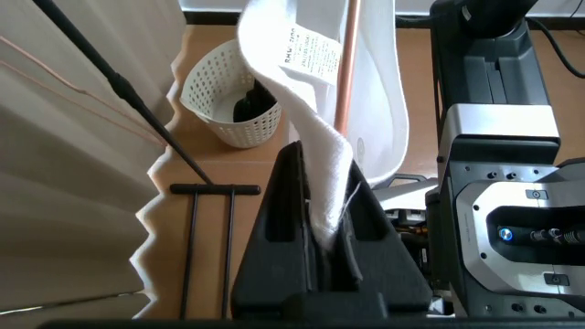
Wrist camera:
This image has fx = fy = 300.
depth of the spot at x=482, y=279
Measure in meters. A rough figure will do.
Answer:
~0.36 meters
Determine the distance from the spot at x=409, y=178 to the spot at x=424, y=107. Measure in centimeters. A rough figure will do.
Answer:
~49 centimeters
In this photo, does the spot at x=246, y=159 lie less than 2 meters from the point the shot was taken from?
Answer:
Yes
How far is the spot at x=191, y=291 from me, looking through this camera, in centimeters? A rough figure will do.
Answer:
~120 centimeters
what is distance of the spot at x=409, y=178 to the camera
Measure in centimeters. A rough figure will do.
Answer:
~116 centimeters
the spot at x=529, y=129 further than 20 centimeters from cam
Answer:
Yes
